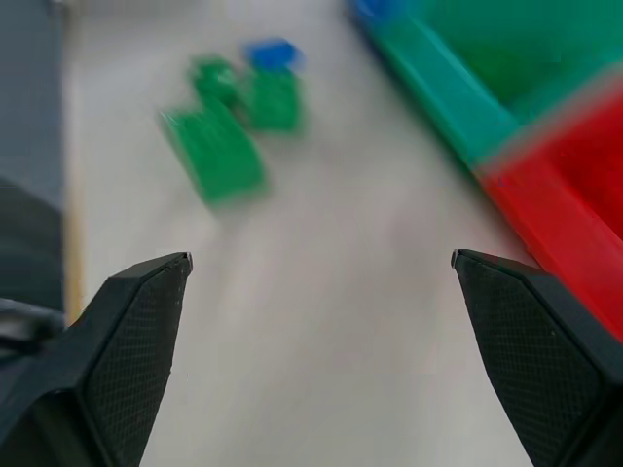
**Work out which of the spot at pixel column 551, row 137 and the spot at pixel column 537, row 300 is closer to the camera.**
spot at pixel column 537, row 300

**When you look at this photo, can you tell me which of the two, the spot at pixel column 193, row 206 or the spot at pixel column 569, row 306, is positioned farther away from the camera that took it?**
spot at pixel column 193, row 206

**Distance of the spot at pixel column 256, row 242 from camera < 10 centimetres? (yes/no)**
No

